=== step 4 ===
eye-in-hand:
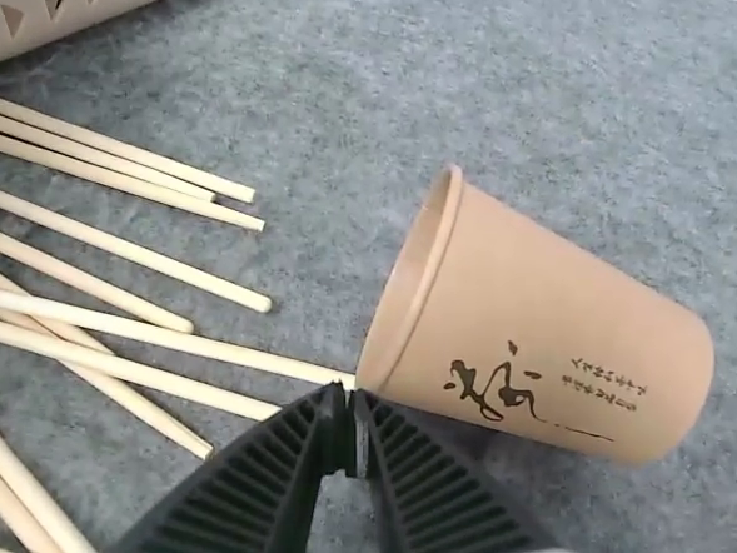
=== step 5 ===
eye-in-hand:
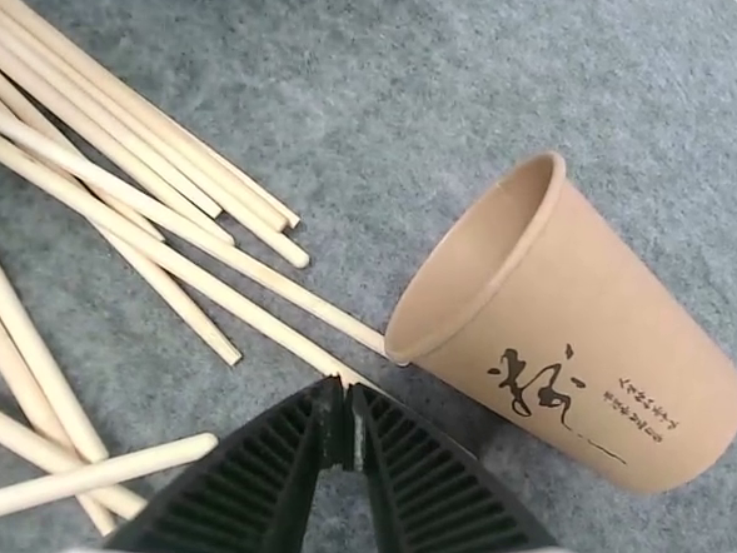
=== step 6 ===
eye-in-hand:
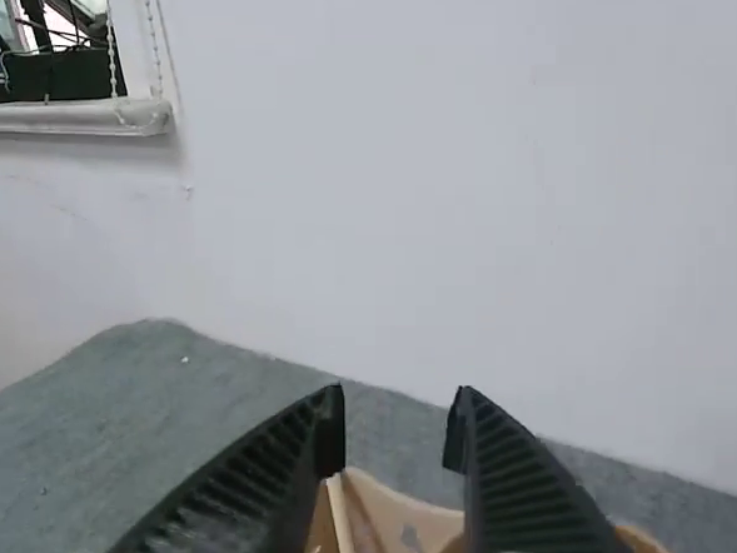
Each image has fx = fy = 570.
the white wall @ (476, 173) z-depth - 39.0 centimetres
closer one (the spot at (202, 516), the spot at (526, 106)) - the spot at (202, 516)
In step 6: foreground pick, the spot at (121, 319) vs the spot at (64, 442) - the spot at (64, 442)
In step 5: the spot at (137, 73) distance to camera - 15.8 centimetres
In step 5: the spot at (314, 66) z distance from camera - 17.6 centimetres
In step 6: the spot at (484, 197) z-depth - 39.4 centimetres
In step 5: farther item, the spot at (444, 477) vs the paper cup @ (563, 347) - the paper cup @ (563, 347)
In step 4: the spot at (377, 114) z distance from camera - 20.1 centimetres
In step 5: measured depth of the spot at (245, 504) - 8.7 centimetres
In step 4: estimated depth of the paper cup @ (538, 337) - 12.7 centimetres
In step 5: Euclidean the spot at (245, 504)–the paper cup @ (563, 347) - 7.3 centimetres
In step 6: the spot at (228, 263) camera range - 55.8 centimetres
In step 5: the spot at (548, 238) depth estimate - 11.8 centimetres
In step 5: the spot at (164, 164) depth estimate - 15.2 centimetres
